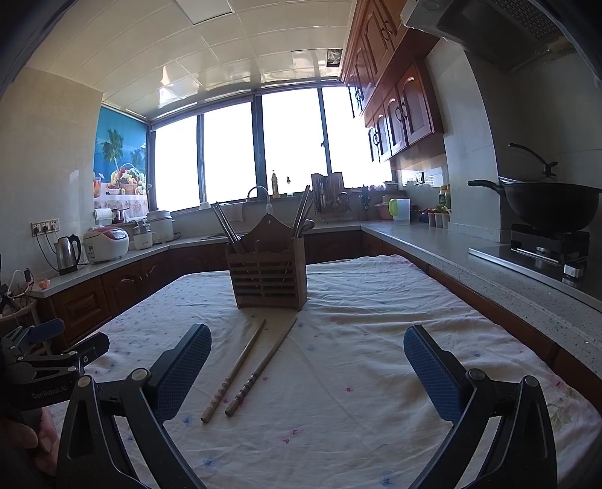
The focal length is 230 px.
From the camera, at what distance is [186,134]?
2068mm

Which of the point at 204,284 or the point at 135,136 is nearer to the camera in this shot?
the point at 204,284

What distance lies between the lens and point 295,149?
2097 mm

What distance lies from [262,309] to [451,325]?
34.8cm

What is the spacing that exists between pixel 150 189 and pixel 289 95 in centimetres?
184.3

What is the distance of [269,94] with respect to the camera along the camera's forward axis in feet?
6.48

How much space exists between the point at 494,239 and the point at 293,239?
69.1cm

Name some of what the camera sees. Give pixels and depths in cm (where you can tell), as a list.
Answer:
- black wok (553, 205)
- slatted wooden utensil holder (268, 278): 44.1 cm

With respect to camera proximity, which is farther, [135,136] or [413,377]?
[135,136]

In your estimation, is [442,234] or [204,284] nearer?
[204,284]

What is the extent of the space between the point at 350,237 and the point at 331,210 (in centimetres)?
42.6

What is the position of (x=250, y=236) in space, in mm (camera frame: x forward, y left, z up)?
(497, 122, 49)

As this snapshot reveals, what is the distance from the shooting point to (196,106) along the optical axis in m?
1.96

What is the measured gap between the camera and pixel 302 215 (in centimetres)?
45.0

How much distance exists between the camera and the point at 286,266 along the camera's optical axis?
42.5cm

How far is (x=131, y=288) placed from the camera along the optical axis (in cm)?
111.2

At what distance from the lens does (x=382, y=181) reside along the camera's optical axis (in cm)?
207.2

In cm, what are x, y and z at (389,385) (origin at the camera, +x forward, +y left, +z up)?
(21.0, -9.0, -13.7)
